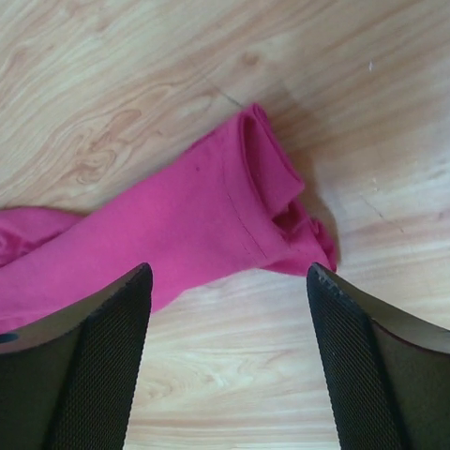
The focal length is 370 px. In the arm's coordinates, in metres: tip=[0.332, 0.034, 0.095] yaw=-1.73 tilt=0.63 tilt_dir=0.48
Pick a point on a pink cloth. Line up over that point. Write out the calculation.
Pink cloth: pixel (221, 213)
Going straight down, the gripper lands at: (261, 238)
Gap right in the picture ≈ -0.021 m
Gap up in the picture ≈ 0.011 m
Picture right, in the arm's axes = (cos(yaw), sin(yaw)) = (cos(-1.73), sin(-1.73)) = (-0.159, -0.987)
Picture up, in the arm's axes = (-sin(yaw), cos(yaw)) = (0.987, -0.159)
Move = gap right * picture right + gap up * picture up = -0.021 * (-0.159, -0.987) + 0.011 * (0.987, -0.159) = (0.014, 0.019) m
Target = tip + move = (0.332, 0.034) + (0.014, 0.019) = (0.346, 0.053) m
Distance to move = sqrt(0.014^2 + 0.019^2) = 0.024 m
Already lined up (within 0.02 m)? 0.024 >= 0.02, so no
